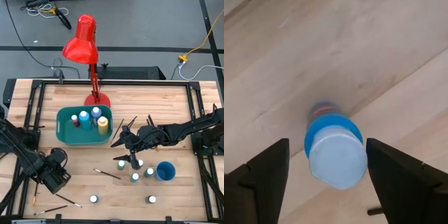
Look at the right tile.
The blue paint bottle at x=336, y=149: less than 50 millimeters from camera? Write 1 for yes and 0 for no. 0
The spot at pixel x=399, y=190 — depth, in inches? 3.0 inches
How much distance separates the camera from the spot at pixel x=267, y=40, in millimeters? 171 millimeters
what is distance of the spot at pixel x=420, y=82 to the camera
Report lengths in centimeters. 19.3 centimeters
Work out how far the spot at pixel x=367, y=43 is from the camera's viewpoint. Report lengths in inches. 7.2 inches
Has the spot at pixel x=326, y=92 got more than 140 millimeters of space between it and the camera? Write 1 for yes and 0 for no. 1
